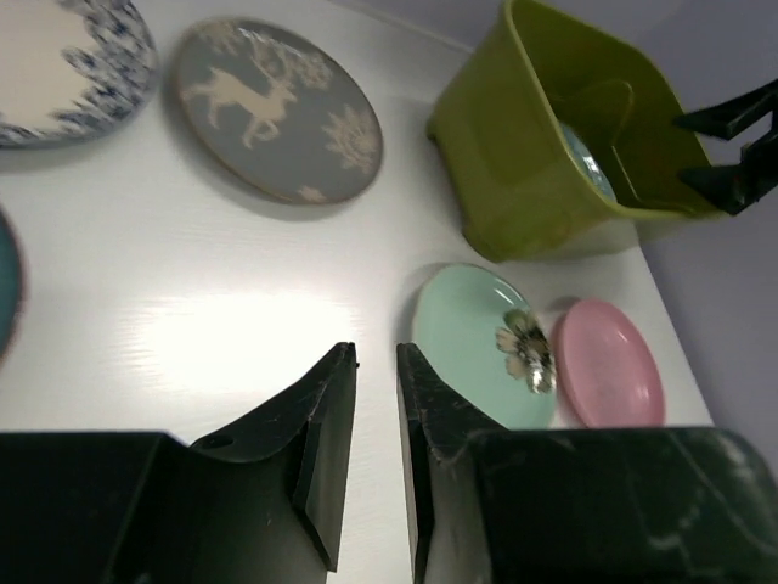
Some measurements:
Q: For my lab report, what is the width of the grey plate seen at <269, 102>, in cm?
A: 20.5 cm
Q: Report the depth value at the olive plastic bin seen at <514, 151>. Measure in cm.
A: 47.7 cm
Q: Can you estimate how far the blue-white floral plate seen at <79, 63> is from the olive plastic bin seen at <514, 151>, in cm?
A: 38.5 cm
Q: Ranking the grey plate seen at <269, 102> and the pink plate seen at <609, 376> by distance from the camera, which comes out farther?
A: the pink plate
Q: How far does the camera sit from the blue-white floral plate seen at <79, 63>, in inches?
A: 14.5 in
